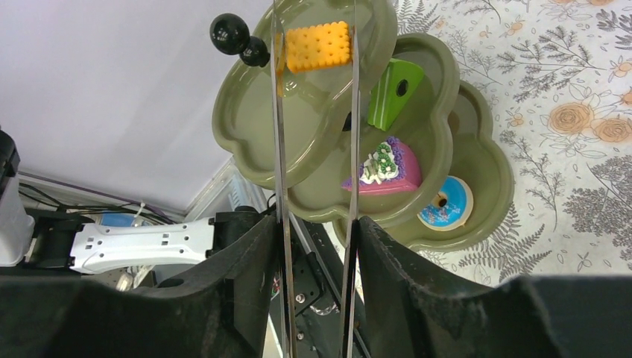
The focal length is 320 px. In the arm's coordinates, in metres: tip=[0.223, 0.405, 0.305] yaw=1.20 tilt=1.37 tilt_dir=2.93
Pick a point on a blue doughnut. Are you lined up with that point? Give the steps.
Blue doughnut: pixel (444, 218)
Where the gripper would land if it went straight down: (480, 287)
Gap right in the image: about -0.016 m
Gap up in the image: about 0.075 m
Image right, in the arm's axes = (cos(yaw), sin(yaw)) = (cos(1.20), sin(1.20)) = (0.362, 0.932)
Image up, in the arm's axes = (-sin(yaw), cos(yaw)) = (-0.932, 0.362)
Move = gap right * image right + gap up * image up = -0.016 * (0.362, 0.932) + 0.075 * (-0.932, 0.362) = (-0.076, 0.012) m
Goal = tip + move = (0.223, 0.405) + (-0.076, 0.012) = (0.147, 0.417) m
Distance to move = sqrt((-0.076)^2 + 0.012^2) = 0.077 m
Lined up (within 0.02 m)? 0.077 >= 0.02, so no
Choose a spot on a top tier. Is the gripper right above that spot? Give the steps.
Top tier: pixel (317, 95)
Where the gripper would land if it went straight down: (480, 287)
Gap right in the image: about -0.036 m
Gap up in the image: about 0.124 m
Image right, in the arm's axes = (cos(yaw), sin(yaw)) = (cos(1.20), sin(1.20)) = (0.362, 0.932)
Image up, in the arm's axes = (-sin(yaw), cos(yaw)) = (-0.932, 0.362)
Move = gap right * image right + gap up * image up = -0.036 * (0.362, 0.932) + 0.124 * (-0.932, 0.362) = (-0.129, 0.011) m
Goal = tip + move = (0.223, 0.405) + (-0.129, 0.011) = (0.094, 0.416) m
Distance to move = sqrt((-0.129)^2 + 0.011^2) = 0.129 m
Lined up (within 0.02 m)? 0.129 >= 0.02, so no
